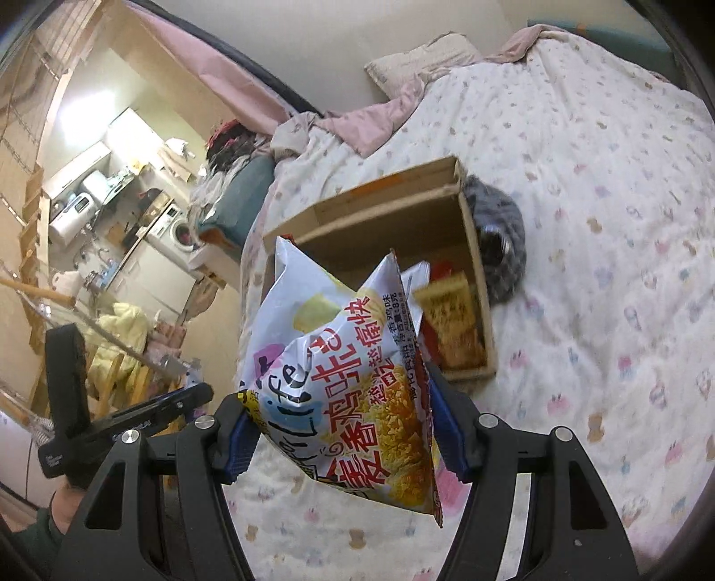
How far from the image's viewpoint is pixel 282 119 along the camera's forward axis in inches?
38.78

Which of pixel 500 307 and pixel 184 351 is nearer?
pixel 500 307

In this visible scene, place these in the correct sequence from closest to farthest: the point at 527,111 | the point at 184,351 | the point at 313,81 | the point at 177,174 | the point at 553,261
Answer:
the point at 553,261 → the point at 527,111 → the point at 313,81 → the point at 184,351 → the point at 177,174

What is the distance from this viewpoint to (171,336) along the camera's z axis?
204.4 cm

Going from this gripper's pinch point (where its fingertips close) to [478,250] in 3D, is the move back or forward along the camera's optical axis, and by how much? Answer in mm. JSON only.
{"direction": "forward", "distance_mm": 131}

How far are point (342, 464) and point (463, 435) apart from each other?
1.73 inches

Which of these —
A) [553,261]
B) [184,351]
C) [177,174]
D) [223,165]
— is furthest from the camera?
[177,174]

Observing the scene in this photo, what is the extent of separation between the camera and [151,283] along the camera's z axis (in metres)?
2.177

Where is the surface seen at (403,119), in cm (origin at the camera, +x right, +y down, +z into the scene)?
(18.2, -56.8, 73.2)

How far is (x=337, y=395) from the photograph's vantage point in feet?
0.271

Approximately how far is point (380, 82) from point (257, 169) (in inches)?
37.44

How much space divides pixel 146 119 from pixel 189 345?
8.749 feet

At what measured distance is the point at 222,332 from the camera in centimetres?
175.5

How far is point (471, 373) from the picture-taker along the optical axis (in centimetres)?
20.2

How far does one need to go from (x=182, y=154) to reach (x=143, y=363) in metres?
2.488

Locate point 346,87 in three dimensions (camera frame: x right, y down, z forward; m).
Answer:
(-0.001, -1.227, 1.265)

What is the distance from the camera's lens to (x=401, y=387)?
8.8 centimetres

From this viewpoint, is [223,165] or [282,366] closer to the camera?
[282,366]

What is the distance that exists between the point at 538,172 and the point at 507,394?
0.369 meters

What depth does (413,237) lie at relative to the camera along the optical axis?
1.116 feet

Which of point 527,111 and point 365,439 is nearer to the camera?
point 365,439

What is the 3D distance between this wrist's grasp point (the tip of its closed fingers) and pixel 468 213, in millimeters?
221

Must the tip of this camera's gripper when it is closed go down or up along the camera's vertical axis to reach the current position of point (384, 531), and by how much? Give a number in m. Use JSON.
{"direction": "down", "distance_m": 0.209}

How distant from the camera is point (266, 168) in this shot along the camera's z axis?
843 mm

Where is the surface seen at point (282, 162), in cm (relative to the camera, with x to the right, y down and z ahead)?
(-21.6, -46.1, 83.9)

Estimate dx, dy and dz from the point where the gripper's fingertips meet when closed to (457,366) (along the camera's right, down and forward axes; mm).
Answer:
(116, 36, 138)

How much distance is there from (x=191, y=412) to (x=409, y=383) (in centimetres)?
20.5
